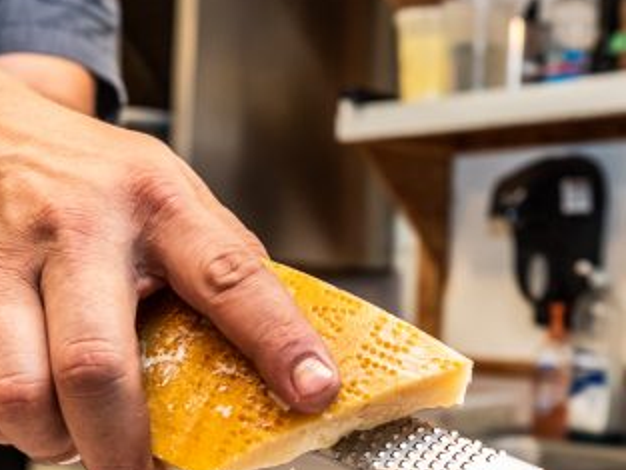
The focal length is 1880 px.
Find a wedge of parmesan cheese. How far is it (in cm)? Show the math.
Location: (245, 409)
Edge pixels: (149, 397), (469, 361)
Span in the image = sqrt((469 - 149)^2 + (397 - 361)^2) = 322 px
True span ≈ 12.2 cm
Distance = focal length * true span / span in the image = 1880 * 12.2 / 322 = 71.2 cm
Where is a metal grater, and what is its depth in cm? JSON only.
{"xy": [441, 469], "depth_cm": 71.3}
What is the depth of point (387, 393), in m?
0.70
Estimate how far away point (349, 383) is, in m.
0.70
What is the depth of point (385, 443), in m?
0.73
